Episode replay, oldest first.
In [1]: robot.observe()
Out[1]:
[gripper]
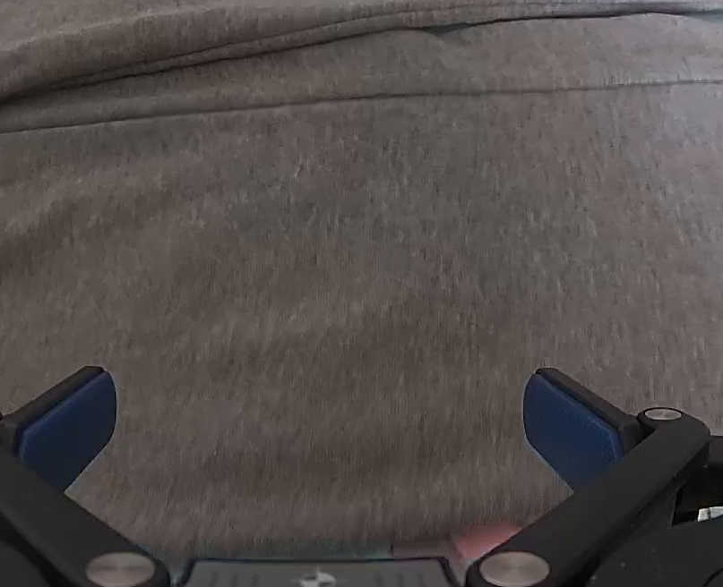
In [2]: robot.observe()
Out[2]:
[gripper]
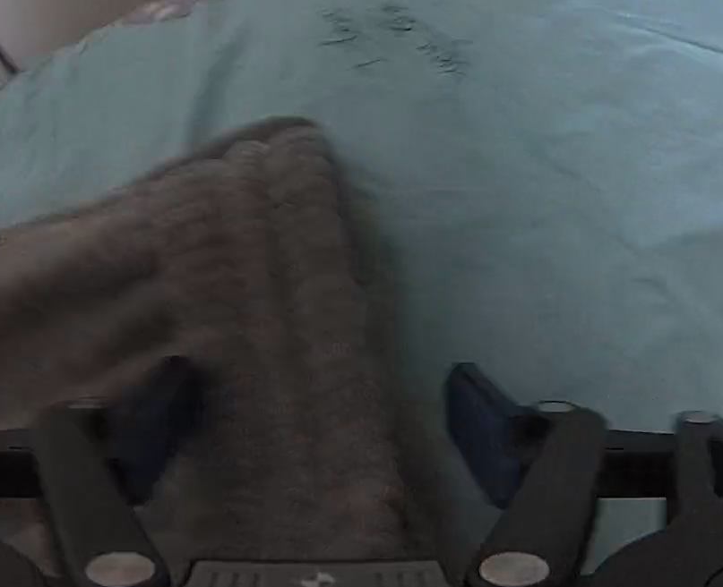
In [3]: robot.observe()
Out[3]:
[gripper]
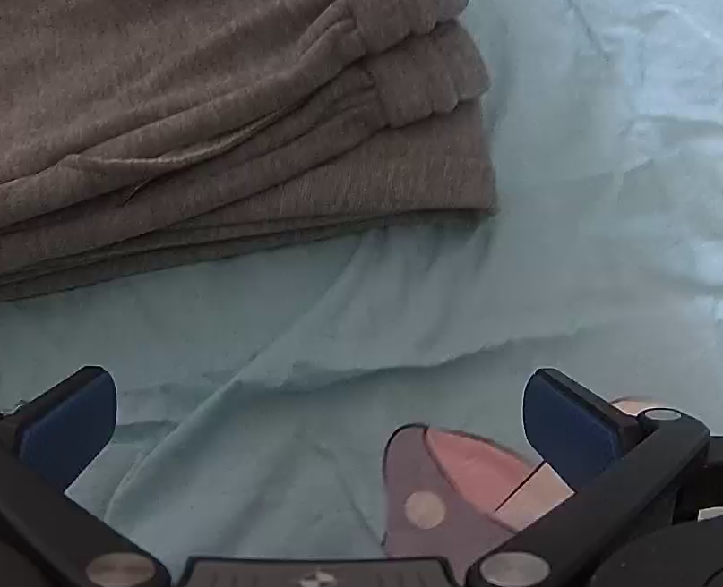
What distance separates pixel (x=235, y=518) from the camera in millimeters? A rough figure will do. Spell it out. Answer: two hundred fifty-one millimetres
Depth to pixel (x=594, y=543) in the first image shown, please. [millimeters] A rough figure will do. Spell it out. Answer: sixty-six millimetres
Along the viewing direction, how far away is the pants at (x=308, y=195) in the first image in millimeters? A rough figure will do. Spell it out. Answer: three hundred one millimetres
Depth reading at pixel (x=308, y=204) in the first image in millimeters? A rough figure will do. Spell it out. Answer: two hundred ninety-nine millimetres
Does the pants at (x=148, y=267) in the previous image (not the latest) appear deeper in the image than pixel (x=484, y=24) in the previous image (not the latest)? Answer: no
